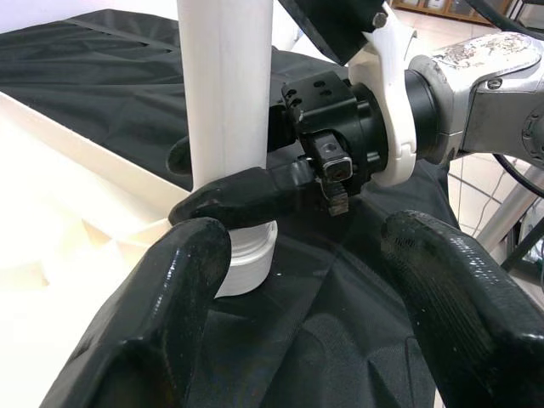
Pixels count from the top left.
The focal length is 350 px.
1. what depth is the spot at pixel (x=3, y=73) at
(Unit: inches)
13.8 in
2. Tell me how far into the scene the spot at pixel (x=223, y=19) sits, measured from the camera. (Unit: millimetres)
124 mm
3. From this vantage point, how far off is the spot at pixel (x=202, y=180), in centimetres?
16.6 cm
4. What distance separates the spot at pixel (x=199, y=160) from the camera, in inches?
6.3 in
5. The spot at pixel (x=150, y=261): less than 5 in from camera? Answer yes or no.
yes
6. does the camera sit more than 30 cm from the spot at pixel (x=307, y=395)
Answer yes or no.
no
